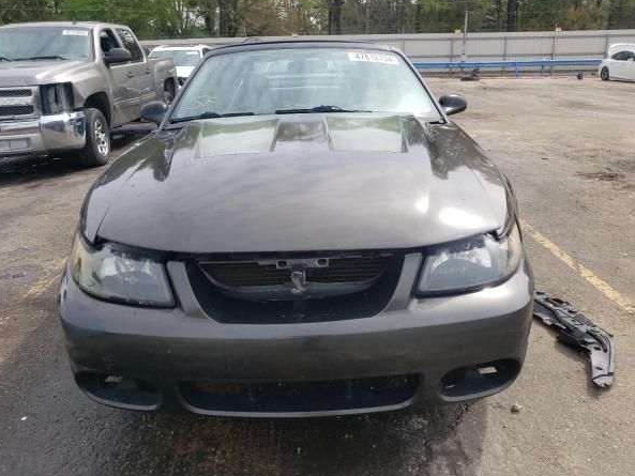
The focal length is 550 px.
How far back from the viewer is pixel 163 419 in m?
2.36

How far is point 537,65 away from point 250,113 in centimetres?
3226

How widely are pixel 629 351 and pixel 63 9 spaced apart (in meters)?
46.2

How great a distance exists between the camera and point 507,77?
2949 cm

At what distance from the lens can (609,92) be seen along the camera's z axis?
63.0ft

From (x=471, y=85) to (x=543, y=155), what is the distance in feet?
57.0

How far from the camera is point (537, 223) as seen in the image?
4.91 metres

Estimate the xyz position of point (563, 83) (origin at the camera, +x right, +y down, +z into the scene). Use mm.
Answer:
(10575, -6621, 23856)

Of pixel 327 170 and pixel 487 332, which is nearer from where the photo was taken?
pixel 487 332

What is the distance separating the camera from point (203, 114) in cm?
317

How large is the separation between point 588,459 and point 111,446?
185cm

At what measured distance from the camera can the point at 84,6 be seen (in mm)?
39311

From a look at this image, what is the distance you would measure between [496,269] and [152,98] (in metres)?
8.88

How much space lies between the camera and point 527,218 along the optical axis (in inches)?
199

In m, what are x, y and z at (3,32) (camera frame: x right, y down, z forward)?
(-4.46, -2.92, 7.80)

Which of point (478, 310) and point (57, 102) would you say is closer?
point (478, 310)

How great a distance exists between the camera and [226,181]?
212 centimetres

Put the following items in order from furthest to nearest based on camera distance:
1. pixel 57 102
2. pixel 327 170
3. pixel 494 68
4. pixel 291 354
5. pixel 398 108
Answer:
pixel 494 68
pixel 57 102
pixel 398 108
pixel 327 170
pixel 291 354

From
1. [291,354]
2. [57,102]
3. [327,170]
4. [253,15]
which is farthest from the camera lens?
[253,15]

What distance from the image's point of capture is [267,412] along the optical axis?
182 cm

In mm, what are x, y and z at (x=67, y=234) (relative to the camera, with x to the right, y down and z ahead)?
(-2215, -28, 4863)

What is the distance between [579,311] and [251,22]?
43744mm

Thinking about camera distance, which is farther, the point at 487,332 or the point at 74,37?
the point at 74,37
